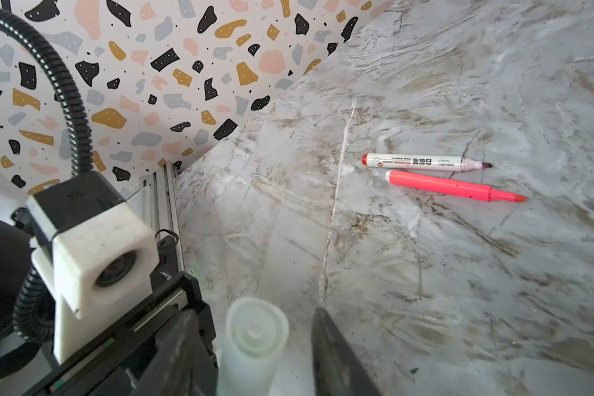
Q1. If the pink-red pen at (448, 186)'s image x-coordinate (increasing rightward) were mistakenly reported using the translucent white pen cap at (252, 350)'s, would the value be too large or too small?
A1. too small

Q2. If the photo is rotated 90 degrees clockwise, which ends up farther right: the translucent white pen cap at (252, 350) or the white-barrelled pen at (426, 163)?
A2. the white-barrelled pen

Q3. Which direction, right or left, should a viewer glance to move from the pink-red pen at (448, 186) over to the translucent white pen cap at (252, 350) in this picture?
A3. left

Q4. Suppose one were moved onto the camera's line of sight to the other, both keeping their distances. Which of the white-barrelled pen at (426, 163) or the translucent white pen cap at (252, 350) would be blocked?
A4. the white-barrelled pen

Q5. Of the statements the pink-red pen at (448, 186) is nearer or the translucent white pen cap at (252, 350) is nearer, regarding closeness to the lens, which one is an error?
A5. the pink-red pen is nearer

